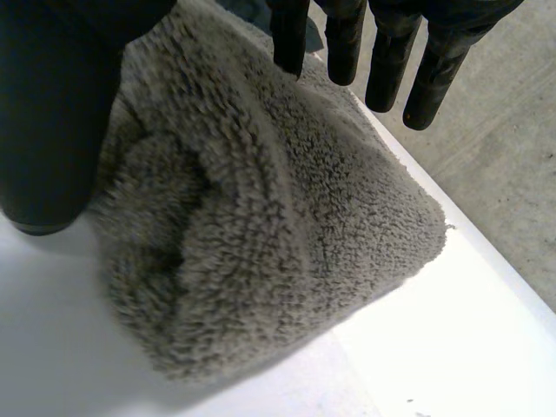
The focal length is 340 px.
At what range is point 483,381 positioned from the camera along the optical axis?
0.21m

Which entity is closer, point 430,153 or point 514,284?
point 514,284

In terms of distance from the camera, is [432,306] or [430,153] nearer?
[432,306]

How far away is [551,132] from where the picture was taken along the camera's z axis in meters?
0.53

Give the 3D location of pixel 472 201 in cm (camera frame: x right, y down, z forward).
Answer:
(34.7, -0.8, 59.8)

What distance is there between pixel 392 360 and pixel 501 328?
0.19 metres

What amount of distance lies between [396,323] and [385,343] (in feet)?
0.07

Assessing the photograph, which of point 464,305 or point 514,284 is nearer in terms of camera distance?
point 464,305

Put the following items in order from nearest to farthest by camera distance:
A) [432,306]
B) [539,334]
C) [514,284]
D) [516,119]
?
[432,306], [539,334], [514,284], [516,119]

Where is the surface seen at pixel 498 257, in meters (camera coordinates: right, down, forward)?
(0.346, 0.081, 0.526)

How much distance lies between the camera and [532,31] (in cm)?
54.8

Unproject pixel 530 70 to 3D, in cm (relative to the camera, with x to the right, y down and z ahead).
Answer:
(41.3, -21.9, 54.9)

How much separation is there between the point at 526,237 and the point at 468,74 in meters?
0.30

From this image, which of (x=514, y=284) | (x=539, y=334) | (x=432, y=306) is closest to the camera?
(x=432, y=306)

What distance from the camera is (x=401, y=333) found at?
0.19m

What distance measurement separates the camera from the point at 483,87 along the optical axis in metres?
0.59

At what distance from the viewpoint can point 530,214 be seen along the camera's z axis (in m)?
0.54

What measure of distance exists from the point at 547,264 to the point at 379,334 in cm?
51.4

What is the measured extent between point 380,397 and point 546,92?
23.87 inches

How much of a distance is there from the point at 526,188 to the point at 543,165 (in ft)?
0.13

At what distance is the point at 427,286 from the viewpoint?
0.25 meters

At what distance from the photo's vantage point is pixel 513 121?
22.08 inches

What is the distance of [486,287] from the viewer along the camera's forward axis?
0.35 m
